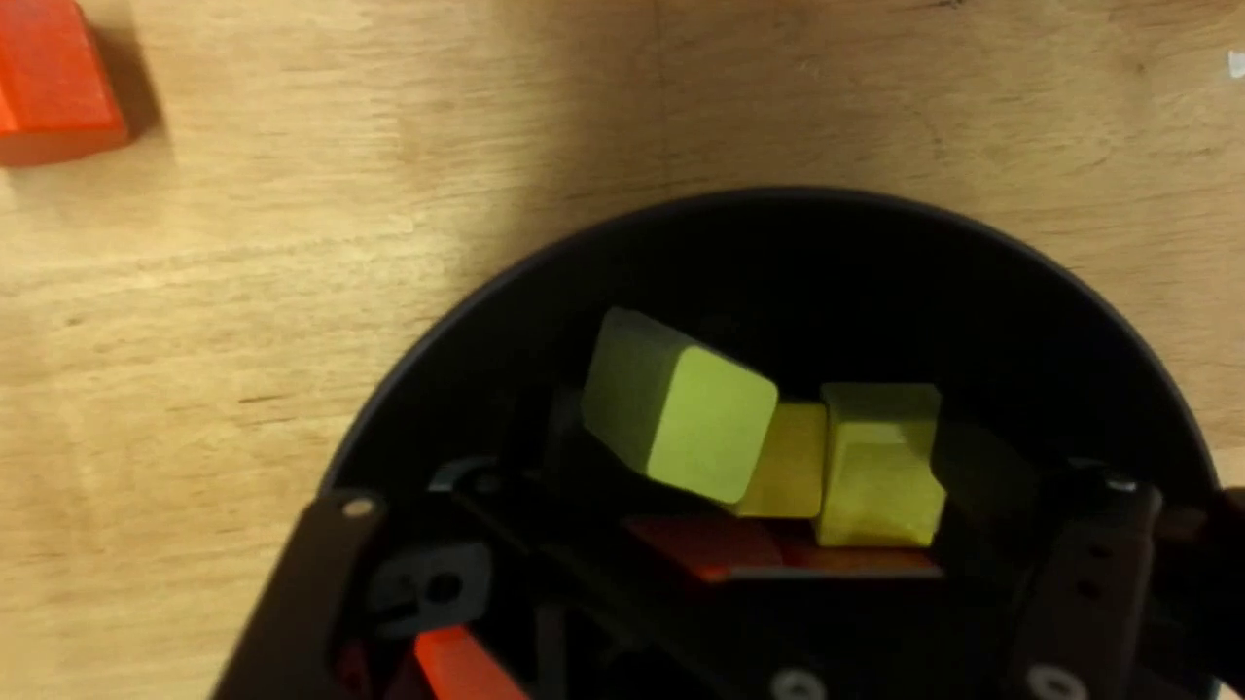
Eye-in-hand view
A person stands in front of the camera, facing it. Which of their hands, left or right, is farther from the bright yellow block at 883,492?
Answer:
right
Pushing it away from the image centre, which direction does the bright yellow block at 883,492 go: right or left?
Answer:
right
If a scanner read the photo column by column starting from the left, which would it reach first: the chunkier red block at 62,122 or the duller yellow block at 676,406?
Answer:
the chunkier red block
